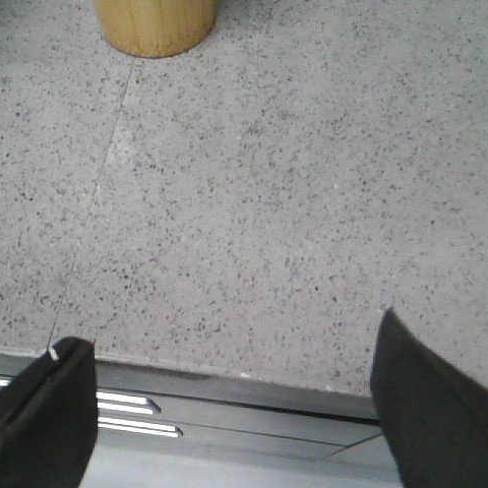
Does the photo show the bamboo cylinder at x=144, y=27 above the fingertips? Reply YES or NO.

YES

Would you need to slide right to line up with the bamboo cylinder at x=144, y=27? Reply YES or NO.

NO

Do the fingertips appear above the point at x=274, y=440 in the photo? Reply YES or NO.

YES

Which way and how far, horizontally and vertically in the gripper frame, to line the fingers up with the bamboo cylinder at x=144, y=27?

left by 5.2 centimeters and up by 8.0 centimeters

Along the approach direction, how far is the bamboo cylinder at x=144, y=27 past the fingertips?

approx. 23.6 centimeters

